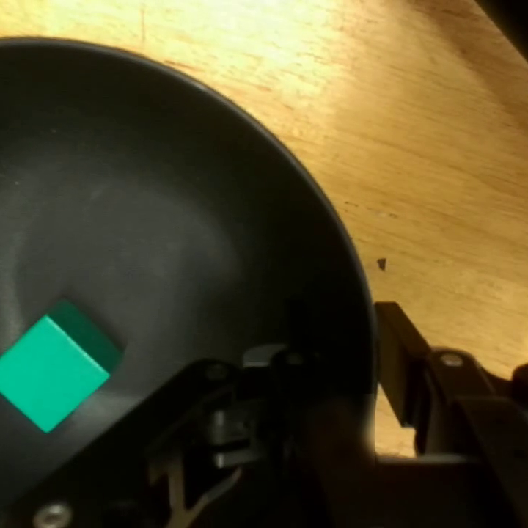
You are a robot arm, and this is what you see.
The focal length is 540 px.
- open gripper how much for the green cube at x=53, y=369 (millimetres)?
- That'd be about 38 mm.
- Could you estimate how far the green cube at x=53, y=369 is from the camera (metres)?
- I'd estimate 0.184 m.
